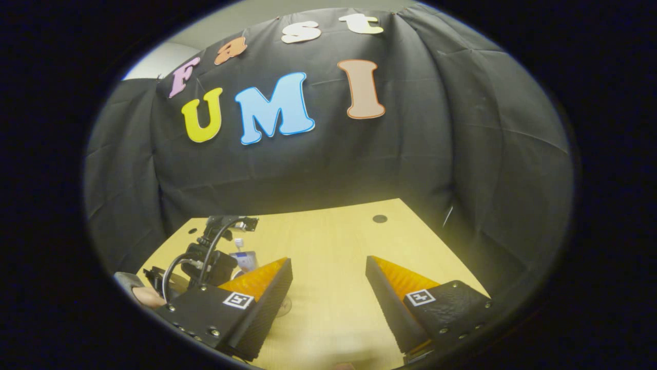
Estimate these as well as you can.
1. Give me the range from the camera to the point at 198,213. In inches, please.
31.3 in
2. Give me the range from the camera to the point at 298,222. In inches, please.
24.8 in
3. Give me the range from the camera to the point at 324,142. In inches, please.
24.7 in
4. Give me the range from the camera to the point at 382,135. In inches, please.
23.7 in
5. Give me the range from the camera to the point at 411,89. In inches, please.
19.6 in
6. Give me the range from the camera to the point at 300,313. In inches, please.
8.5 in
